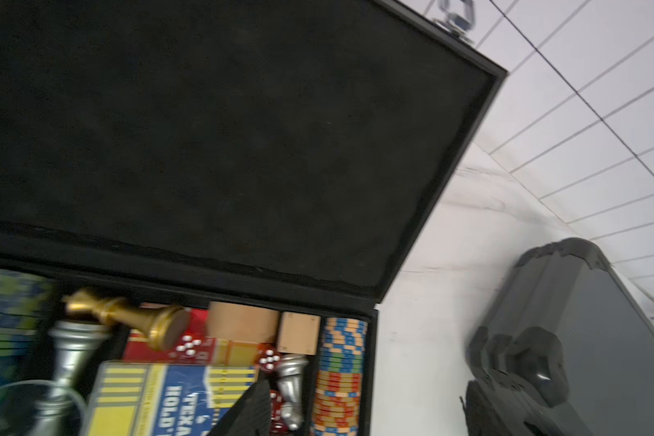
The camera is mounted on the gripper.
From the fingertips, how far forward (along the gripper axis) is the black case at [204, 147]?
13cm
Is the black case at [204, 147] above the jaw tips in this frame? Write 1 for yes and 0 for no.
1
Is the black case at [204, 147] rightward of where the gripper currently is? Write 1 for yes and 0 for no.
0
